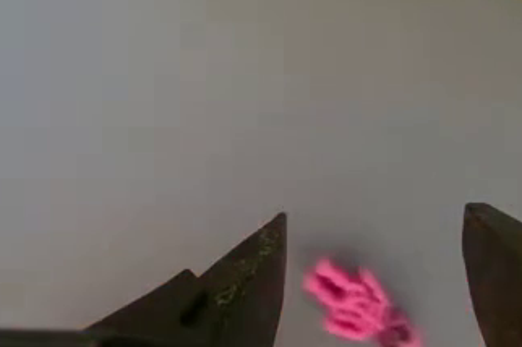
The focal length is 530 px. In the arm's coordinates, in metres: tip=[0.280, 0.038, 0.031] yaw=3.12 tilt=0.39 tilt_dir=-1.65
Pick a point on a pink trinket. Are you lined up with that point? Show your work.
Pink trinket: pixel (360, 307)
Spot straight below the gripper: (347, 211)
Error right in the image ≈ 0.003 m
Error up in the image ≈ -0.024 m
Image right, in the arm's axes = (cos(yaw), sin(yaw)) = (cos(3.12), sin(3.12)) = (-1.000, 0.022)
Image up, in the arm's axes = (-sin(yaw), cos(yaw)) = (-0.022, -1.000)
Move = error right · image right + error up · image up = 0.003 · (-1.000, 0.022) + (-0.024) · (-0.022, -1.000) = (-0.002, 0.024) m
Target = tip + move = (0.280, 0.038) + (-0.002, 0.024) = (0.278, 0.062) m
Length of the move = √((-0.002)² + 0.024²) = 0.024 m
Lined up (within 0.02 m)? 0.024 ≥ 0.02, so no
